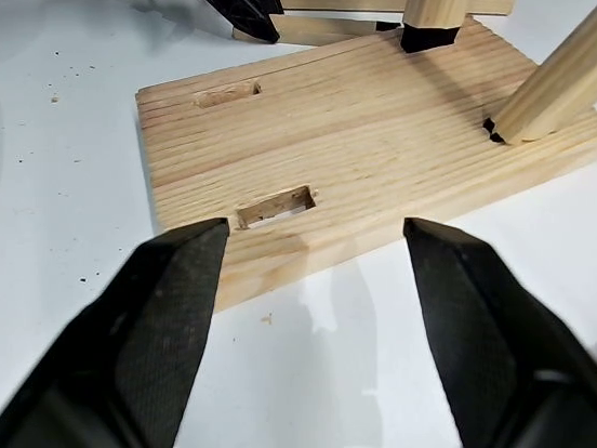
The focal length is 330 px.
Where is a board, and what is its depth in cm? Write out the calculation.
Location: (358, 133)
Edges: (156, 209), (530, 61)
Span in the image = √((530 − 156)² + (209 − 61)²) = 402 px
True span ≈ 22.2 cm
Depth = focal length × true span ÷ span in the image = 330 × 22.2 ÷ 402 = 18.2 cm
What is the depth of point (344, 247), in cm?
14.6
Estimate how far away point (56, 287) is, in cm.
14.7
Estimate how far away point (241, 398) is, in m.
0.124
